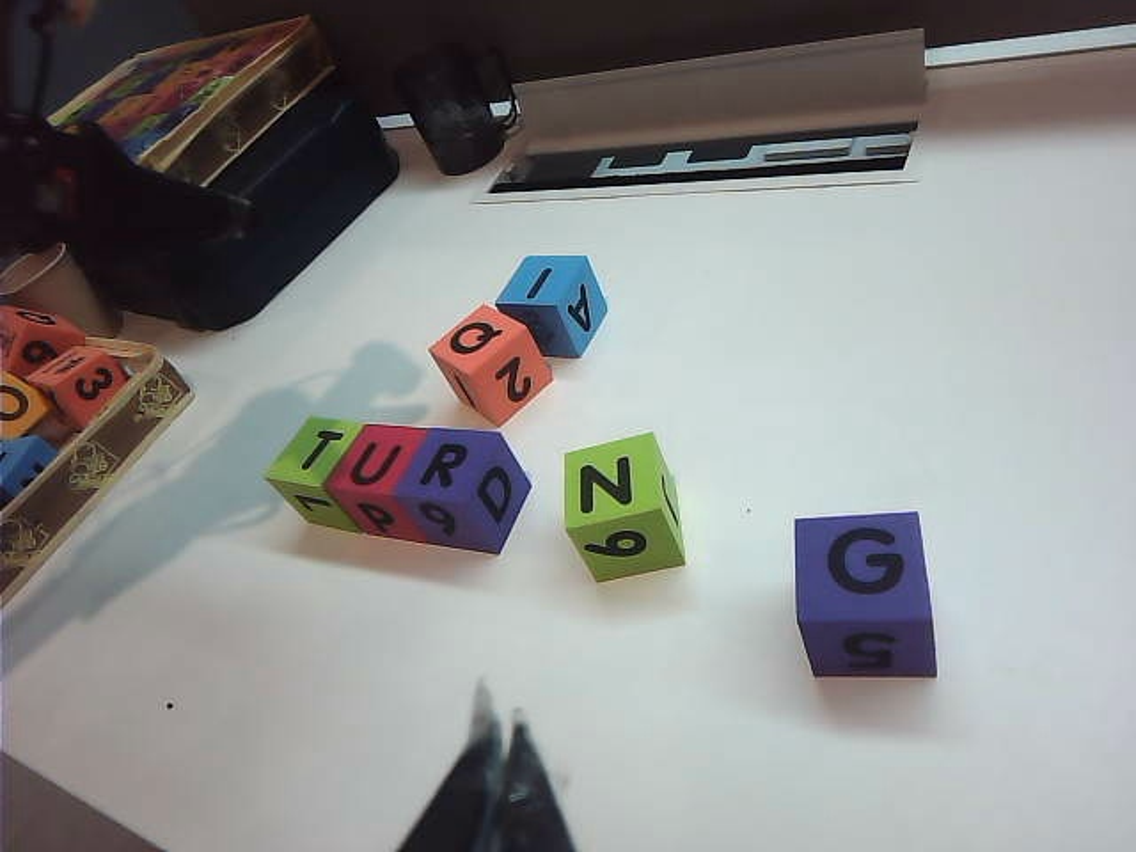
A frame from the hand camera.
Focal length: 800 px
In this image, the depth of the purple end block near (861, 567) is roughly 33.0 cm.
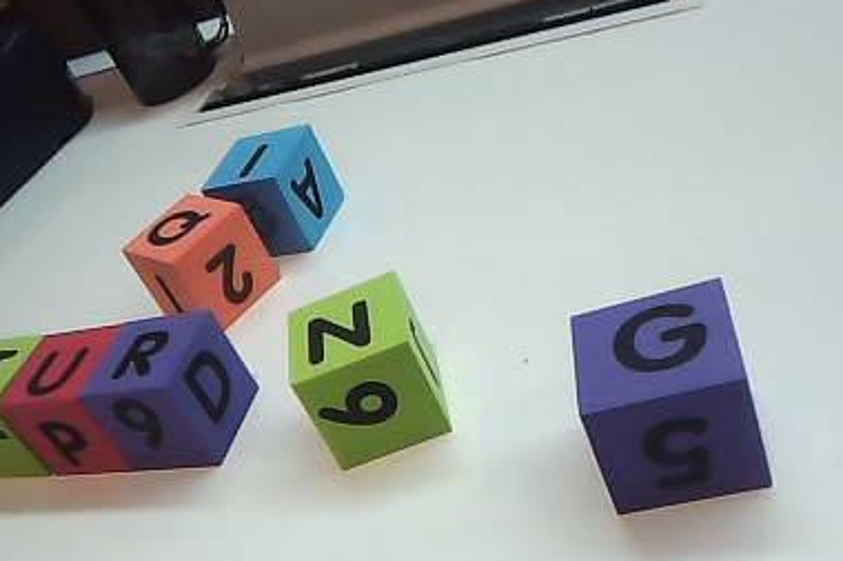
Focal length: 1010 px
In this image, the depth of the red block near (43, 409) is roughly 46.2 cm.
